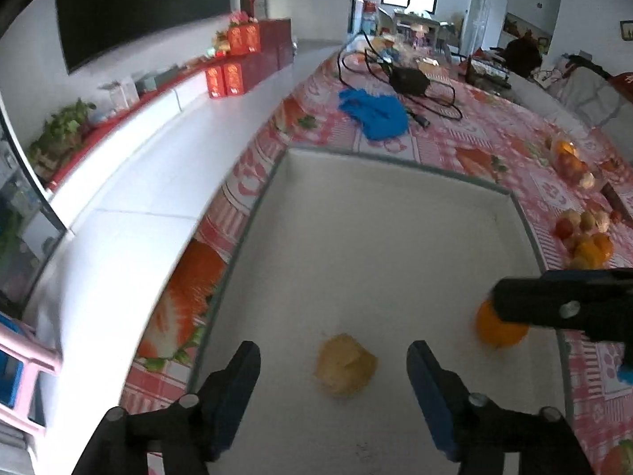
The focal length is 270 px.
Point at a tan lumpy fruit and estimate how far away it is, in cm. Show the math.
Location: (345, 364)
Opposite edges: (319, 347), (365, 386)
Span in the image = sqrt((365 - 319)^2 + (386 - 347)^2) = 60 px
Physical span: about 2.9 cm
Depth = focal length * physical span / span in the image = 270 * 2.9 / 60 = 13.1 cm
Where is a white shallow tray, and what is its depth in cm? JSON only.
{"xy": [384, 204], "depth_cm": 21.9}
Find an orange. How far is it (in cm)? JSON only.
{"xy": [500, 331], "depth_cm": 13.2}
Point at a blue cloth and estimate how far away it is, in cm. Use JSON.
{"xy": [375, 113], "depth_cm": 31.1}
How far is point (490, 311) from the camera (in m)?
0.136
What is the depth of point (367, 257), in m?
0.188
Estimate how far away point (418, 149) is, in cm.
28.5
